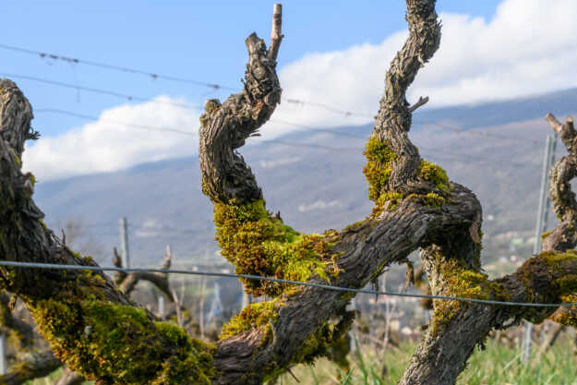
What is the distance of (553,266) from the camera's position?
3.38 meters

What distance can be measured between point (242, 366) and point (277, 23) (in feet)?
3.81

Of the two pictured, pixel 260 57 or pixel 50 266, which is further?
pixel 260 57

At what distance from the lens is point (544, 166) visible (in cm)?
1222

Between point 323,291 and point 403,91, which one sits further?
point 403,91

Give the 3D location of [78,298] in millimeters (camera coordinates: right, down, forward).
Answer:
(-595, 306, 2275)

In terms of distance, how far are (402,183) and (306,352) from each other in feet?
2.45

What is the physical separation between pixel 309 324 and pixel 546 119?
2.51 m

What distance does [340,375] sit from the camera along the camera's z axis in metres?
6.31

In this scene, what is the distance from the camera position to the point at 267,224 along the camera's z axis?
9.13ft

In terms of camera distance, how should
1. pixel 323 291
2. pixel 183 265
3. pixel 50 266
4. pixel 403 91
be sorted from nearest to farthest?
pixel 50 266 → pixel 323 291 → pixel 403 91 → pixel 183 265

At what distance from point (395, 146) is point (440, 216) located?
1.10 ft

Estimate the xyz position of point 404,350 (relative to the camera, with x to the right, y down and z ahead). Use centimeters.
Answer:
(115, 155, 758)

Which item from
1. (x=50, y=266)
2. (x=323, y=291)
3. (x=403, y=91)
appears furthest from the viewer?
(x=403, y=91)

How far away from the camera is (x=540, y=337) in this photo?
394 inches

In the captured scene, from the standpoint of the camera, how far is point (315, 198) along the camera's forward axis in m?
64.3

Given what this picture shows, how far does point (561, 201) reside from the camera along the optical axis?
4231mm

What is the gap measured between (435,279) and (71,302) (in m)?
1.46

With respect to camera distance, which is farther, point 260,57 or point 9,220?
point 260,57

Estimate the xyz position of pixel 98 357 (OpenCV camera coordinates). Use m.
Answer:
(-0.55, 0.48, 2.29)

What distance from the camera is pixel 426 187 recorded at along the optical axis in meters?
2.95

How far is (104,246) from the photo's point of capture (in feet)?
44.2

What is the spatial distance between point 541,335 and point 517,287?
721cm
